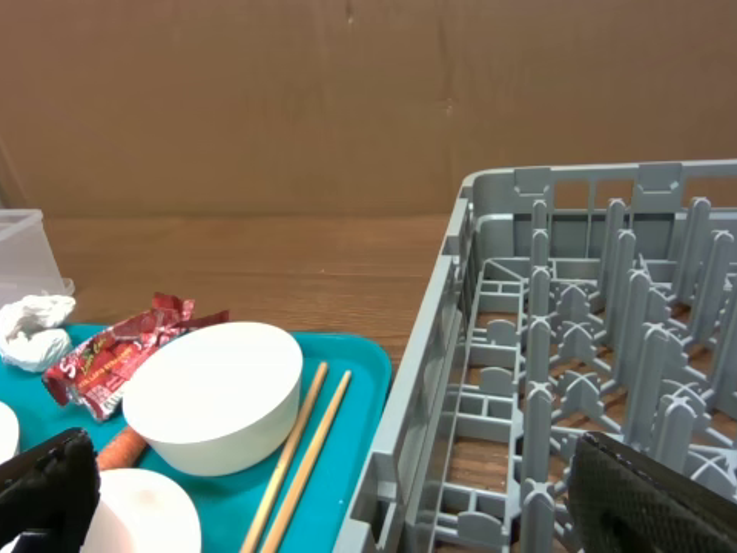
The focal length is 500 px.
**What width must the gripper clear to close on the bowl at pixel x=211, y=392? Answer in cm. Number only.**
11.3

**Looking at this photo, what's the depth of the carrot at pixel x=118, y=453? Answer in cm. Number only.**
32.0

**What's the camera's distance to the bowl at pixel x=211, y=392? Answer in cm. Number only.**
33.1

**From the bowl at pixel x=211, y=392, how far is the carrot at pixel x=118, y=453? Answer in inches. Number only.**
2.7

